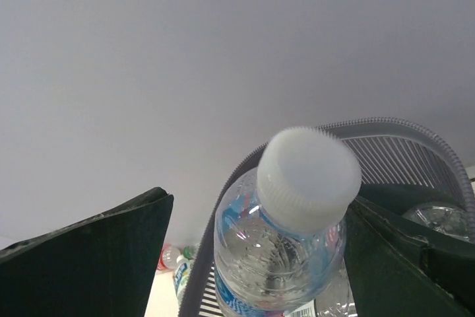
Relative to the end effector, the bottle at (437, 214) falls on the right.
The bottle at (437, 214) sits 24.6cm from the camera.
